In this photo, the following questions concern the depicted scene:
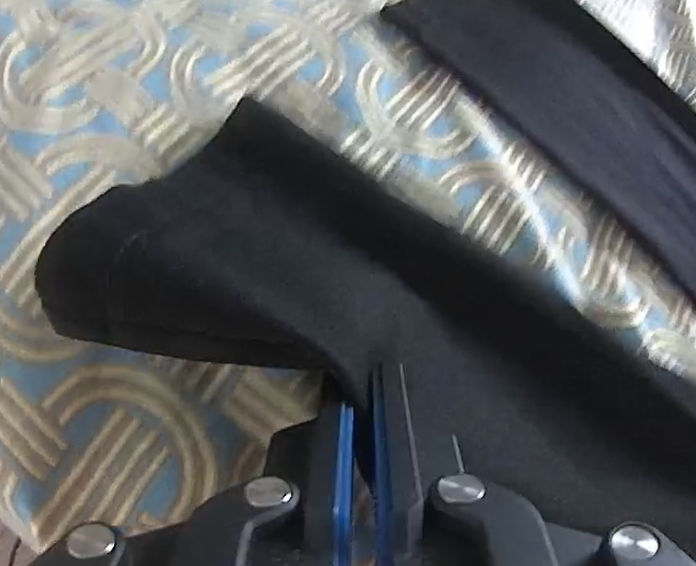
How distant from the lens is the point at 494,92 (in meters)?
0.286

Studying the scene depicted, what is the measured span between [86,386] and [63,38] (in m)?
0.159

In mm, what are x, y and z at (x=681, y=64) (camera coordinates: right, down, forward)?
(286, -183, 399)

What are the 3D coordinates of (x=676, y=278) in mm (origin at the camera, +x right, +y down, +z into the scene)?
(182, 0, 278)

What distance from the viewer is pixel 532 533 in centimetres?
6.5

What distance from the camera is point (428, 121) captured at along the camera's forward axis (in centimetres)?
26.6

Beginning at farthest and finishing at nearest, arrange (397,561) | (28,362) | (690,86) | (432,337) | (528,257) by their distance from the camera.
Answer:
(690,86), (528,257), (432,337), (28,362), (397,561)

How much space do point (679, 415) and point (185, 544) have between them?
0.680 feet

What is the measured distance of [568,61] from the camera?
1.054 ft

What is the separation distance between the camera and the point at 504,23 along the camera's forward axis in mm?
316

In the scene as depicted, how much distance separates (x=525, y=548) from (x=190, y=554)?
4.2cm

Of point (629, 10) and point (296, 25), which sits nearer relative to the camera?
point (296, 25)

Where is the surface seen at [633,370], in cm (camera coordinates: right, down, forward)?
(11.4, 3.6, 20.5)

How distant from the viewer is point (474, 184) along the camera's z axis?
0.258m

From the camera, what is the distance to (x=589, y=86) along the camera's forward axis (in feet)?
1.040

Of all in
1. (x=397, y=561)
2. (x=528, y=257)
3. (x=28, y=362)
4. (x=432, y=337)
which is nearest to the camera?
(x=397, y=561)

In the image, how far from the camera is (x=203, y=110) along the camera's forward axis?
22.6 centimetres

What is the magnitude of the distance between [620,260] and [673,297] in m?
0.042

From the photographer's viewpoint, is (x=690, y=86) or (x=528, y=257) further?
(x=690, y=86)

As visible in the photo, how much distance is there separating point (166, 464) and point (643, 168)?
299 mm

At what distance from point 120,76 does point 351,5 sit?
0.137m

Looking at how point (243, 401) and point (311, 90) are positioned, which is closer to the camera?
point (243, 401)

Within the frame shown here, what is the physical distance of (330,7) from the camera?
0.279 meters
